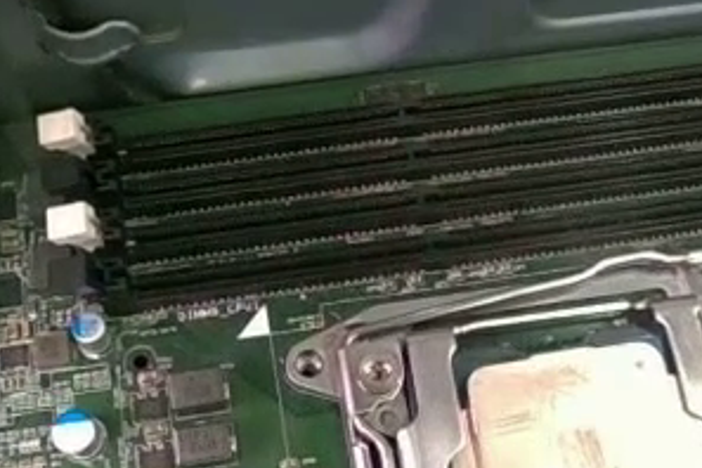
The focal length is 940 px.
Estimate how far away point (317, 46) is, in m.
0.200
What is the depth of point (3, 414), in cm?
17.8
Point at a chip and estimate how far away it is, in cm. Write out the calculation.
Location: (206, 443)
Opposite edges: (176, 449), (234, 440)
Span in the image = √((234 − 176)² + (449 − 440)²) = 59 px
True span ≈ 1.1 cm
Depth = focal length × true span / span in the image = 940 × 1.1 / 59 = 17.5 cm
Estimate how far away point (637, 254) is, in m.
0.188
